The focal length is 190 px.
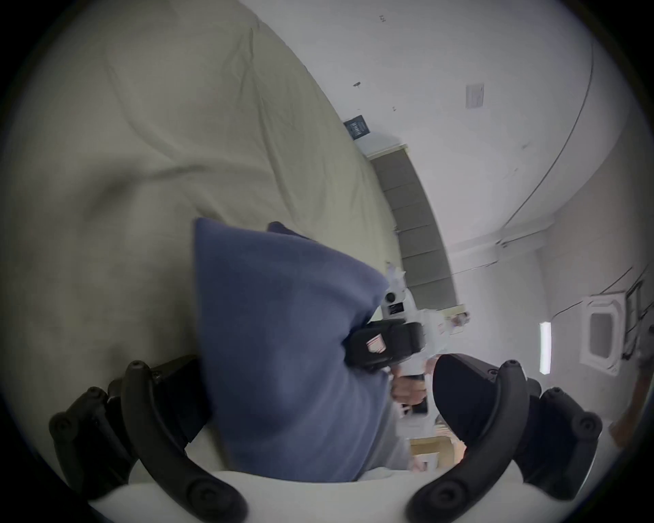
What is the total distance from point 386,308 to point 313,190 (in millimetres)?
196

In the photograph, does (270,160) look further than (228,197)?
Yes

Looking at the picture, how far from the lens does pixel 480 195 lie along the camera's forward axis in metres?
2.014

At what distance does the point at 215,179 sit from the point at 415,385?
0.344 meters

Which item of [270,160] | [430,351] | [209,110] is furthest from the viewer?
[430,351]

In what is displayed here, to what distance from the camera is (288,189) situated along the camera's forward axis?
0.196 metres

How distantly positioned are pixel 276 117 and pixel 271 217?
0.164 m

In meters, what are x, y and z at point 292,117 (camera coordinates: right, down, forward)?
(-0.057, -0.235, 0.255)

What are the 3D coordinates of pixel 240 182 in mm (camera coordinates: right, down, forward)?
(-67, -61, 131)

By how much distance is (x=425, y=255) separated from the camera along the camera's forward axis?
1.001 metres

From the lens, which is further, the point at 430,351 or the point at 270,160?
the point at 430,351

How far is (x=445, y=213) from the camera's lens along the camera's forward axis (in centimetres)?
242.8

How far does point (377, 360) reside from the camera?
0.162 metres

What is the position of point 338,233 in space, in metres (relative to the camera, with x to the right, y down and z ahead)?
(0.019, -0.047, 0.315)

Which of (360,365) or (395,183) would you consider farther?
(395,183)

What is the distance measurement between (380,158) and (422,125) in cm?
41.8

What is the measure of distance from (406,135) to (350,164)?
38.17 inches

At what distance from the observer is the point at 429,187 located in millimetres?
1793

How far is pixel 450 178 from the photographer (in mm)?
1657

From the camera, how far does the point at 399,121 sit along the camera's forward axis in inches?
40.22

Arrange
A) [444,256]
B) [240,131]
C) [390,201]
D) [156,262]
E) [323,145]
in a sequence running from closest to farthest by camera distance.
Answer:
[156,262]
[240,131]
[323,145]
[444,256]
[390,201]

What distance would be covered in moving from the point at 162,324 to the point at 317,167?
0.306 m

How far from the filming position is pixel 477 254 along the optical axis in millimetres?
3372
